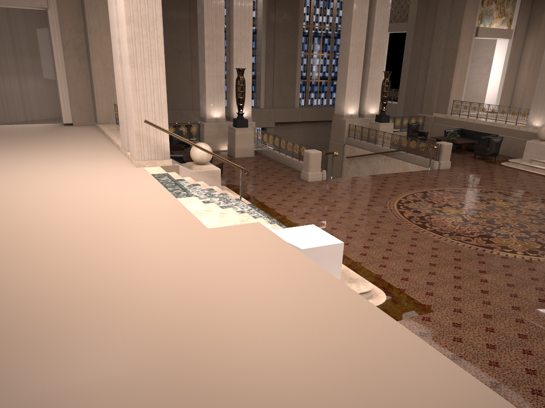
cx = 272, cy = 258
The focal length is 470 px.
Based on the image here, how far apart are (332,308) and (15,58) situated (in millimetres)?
20659

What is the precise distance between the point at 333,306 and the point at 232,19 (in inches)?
557

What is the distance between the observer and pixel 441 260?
8085 millimetres

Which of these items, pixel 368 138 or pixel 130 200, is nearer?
pixel 130 200

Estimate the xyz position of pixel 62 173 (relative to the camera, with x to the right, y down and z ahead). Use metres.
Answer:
(-4.02, -1.62, 8.98)

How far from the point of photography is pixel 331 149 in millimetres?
19743

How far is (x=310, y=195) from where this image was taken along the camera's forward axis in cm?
1170

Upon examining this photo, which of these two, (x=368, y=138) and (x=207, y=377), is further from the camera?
(x=368, y=138)

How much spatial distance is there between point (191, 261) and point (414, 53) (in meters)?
20.1

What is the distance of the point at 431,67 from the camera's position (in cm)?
2049

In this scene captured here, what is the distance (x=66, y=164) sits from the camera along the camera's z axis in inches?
380

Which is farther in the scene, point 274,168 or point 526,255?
point 274,168

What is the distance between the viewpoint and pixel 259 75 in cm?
2387

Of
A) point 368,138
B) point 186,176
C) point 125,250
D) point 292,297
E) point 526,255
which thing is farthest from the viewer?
point 368,138

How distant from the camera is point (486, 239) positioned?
9168mm

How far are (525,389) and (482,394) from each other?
2015 mm

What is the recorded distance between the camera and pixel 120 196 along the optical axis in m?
7.67

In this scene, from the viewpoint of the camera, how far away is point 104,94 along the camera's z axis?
1407 centimetres

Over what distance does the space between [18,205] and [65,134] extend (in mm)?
7018

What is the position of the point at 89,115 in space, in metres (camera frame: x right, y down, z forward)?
(-5.74, -4.49, 14.73)

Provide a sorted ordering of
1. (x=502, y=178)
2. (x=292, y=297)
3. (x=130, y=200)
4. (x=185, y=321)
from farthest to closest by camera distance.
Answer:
(x=502, y=178)
(x=130, y=200)
(x=292, y=297)
(x=185, y=321)

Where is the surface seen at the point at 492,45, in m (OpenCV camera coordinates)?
(11.24, -10.89, 24.01)

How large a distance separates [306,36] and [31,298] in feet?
78.2
